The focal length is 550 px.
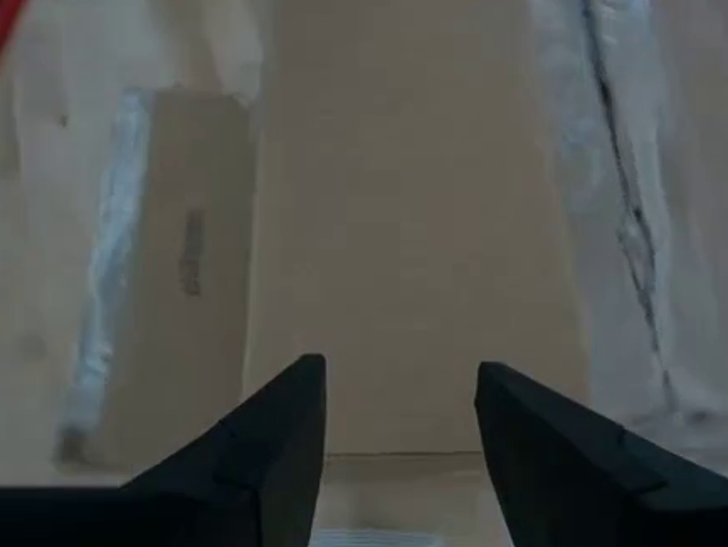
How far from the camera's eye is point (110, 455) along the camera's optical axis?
0.350m

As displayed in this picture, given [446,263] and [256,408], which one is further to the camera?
[446,263]

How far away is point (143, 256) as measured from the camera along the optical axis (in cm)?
40.8

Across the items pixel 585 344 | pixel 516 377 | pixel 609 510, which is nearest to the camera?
pixel 609 510

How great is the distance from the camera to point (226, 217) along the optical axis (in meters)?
0.424

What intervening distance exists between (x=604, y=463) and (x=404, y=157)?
0.626 feet

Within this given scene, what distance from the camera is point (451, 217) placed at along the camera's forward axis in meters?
0.229

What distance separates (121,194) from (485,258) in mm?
322

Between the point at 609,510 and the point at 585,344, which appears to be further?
the point at 585,344

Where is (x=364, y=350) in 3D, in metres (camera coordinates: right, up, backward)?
(0.000, -0.029, -0.207)

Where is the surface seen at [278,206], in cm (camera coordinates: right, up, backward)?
(-3.7, 2.9, -23.2)

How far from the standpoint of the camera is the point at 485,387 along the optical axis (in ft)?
0.332

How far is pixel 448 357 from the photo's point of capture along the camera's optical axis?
8.09 inches

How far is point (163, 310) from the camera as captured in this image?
39.2cm

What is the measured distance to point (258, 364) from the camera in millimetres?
208

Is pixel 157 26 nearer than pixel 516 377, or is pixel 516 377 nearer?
pixel 516 377

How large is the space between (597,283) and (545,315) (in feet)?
0.088

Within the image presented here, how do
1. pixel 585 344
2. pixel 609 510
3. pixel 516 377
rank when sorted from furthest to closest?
pixel 585 344, pixel 516 377, pixel 609 510

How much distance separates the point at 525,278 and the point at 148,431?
0.890ft

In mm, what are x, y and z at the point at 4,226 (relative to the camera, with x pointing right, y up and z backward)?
(-279, 37, -413)

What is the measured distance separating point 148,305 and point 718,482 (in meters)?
0.385

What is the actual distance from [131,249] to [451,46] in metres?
0.277

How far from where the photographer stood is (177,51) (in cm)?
49.0
